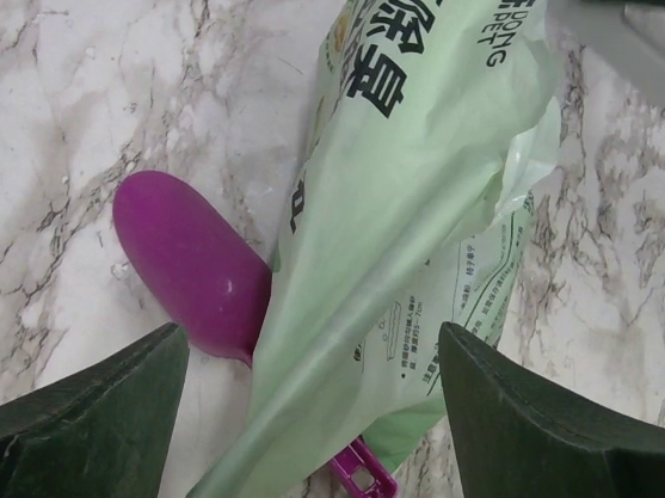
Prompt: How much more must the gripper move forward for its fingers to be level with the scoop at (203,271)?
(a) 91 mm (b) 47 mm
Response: a

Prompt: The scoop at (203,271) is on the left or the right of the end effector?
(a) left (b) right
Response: a

